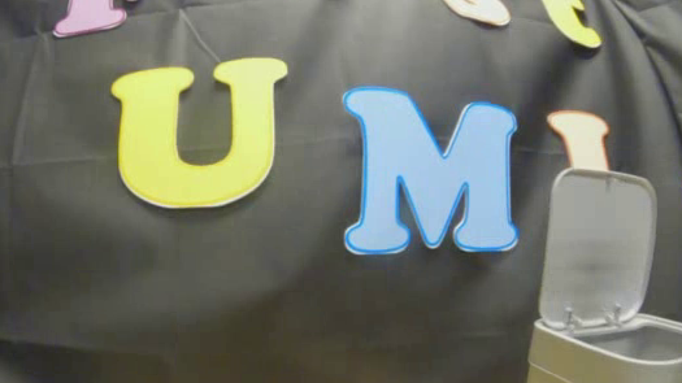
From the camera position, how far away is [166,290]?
644 mm

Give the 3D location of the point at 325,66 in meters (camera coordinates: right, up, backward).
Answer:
(-0.017, 0.270, -0.770)

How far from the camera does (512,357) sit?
71.3 centimetres

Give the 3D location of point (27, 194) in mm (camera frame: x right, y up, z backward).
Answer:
(-587, 18, -634)

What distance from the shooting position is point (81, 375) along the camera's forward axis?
22.95 inches

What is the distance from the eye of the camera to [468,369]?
2.285 ft

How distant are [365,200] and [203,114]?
0.335 m

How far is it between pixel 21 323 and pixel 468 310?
0.854 m

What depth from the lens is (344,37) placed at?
2.600 feet

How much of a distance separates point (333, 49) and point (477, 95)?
0.301 m

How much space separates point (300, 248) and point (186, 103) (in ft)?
1.199

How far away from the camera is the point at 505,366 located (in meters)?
0.709

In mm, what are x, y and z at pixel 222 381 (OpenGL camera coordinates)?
(-191, -370, -626)

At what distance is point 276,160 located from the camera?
28.22 inches

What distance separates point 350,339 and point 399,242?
20.6 centimetres

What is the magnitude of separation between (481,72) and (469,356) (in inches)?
24.90

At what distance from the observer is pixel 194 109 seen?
0.717m

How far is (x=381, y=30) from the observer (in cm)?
80.9
